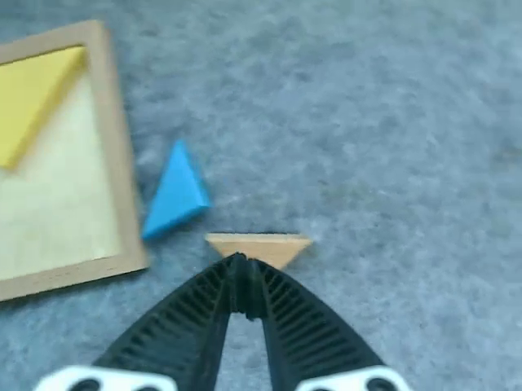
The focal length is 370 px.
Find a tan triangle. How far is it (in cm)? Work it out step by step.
Location: (259, 245)
Endpoints: (215, 249), (301, 251)
Apparent span = sqrt((301 - 215)**2 + (251 - 249)**2) = 86 px
Physical span ~ 3.9 cm
Distance = focal length * physical span / apparent span = 370 * 3.9 / 86 = 16.8 cm
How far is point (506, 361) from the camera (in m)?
0.165
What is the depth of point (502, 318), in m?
0.165
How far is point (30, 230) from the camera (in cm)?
17.6
